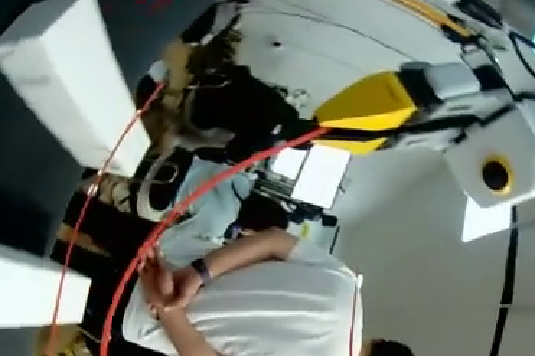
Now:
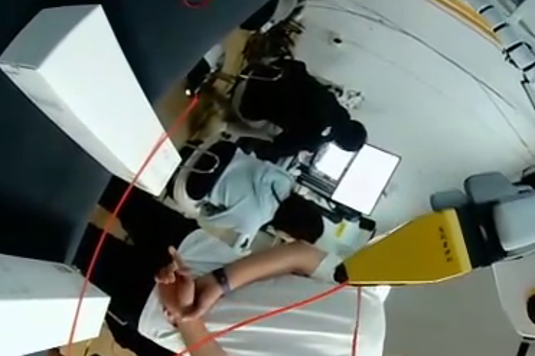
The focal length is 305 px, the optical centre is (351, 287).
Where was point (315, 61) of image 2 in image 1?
[258, 65]
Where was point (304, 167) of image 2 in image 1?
[260, 172]
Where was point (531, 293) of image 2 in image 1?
[484, 163]
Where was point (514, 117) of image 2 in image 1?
hidden
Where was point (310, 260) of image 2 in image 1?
[284, 244]
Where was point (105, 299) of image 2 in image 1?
[86, 281]
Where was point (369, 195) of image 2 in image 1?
[327, 191]
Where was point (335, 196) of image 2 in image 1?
[294, 196]
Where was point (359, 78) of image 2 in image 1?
[302, 77]
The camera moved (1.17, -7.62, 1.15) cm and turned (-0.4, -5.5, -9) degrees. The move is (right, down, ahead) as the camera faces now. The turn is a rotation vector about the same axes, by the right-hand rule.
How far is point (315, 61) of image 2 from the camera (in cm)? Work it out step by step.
In image 1: (258, 65)
Lens distortion: too large to triangulate
Depth ≈ 238.4 cm
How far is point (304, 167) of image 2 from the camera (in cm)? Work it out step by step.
In image 1: (260, 172)
Lens distortion: too large to triangulate
Depth ≈ 239.9 cm
